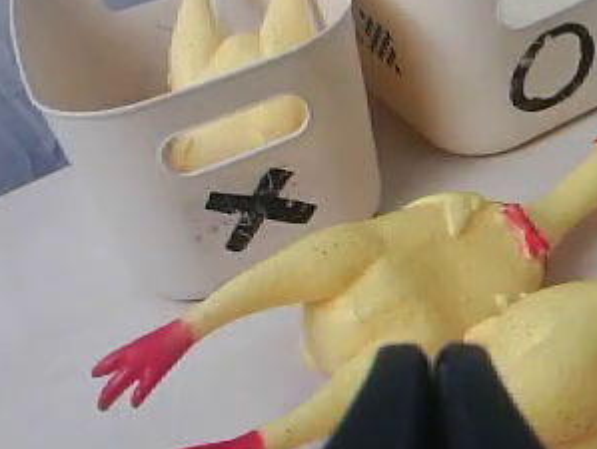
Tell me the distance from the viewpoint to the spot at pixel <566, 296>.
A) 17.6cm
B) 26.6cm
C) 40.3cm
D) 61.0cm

C)

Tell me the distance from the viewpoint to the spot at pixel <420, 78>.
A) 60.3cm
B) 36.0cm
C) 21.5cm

A)

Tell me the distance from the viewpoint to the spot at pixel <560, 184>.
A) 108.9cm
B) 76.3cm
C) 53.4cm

C)

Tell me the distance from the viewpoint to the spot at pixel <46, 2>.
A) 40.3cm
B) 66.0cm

B)

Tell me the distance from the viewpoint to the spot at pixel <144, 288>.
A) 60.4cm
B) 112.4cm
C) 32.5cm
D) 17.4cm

A)

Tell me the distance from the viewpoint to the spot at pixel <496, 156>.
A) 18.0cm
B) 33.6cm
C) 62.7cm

C)

